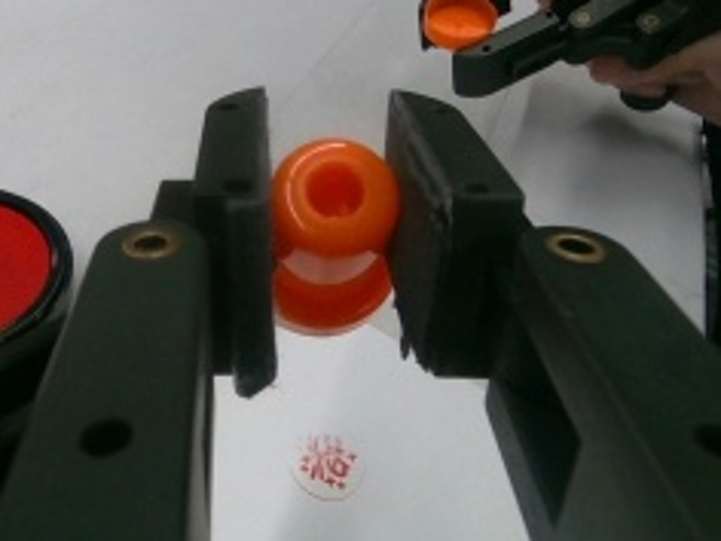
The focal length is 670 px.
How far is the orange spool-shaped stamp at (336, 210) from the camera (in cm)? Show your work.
Physical span ≈ 2.9 cm
Edge pixels: (336, 142), (336, 331)
Span in the image = 331 - 142 = 189 px
Distance from the camera = focal length * physical span / span in the image = 670 * 2.9 / 189 = 10.3 cm
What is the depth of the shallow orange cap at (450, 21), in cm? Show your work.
Physical span ≈ 2.7 cm
Edge pixels: (423, 21), (496, 21)
Span in the image = 496 - 423 = 73 px
Distance from the camera = focal length * physical span / span in the image = 670 * 2.7 / 73 = 24.8 cm
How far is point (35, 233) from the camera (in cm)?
21.8
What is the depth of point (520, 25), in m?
0.246
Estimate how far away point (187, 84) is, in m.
0.307
